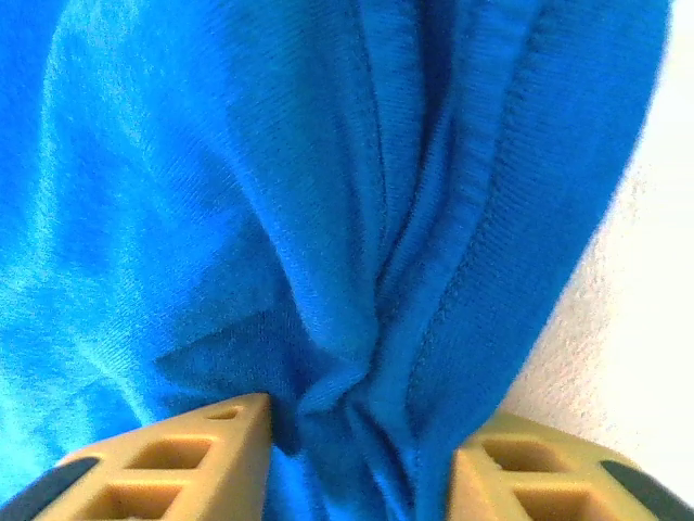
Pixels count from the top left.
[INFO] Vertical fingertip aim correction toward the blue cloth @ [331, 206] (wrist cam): Up.
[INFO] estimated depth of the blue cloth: 6.7 centimeters.
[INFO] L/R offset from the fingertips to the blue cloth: 0.3 centimeters to the left.
